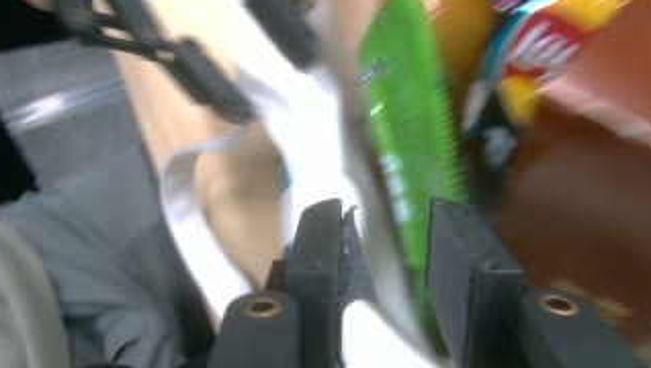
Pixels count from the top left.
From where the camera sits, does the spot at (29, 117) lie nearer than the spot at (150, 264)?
No.

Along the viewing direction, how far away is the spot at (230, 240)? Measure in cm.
28.7

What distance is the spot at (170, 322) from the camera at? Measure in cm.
28.8

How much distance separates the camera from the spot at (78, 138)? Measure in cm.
124.0

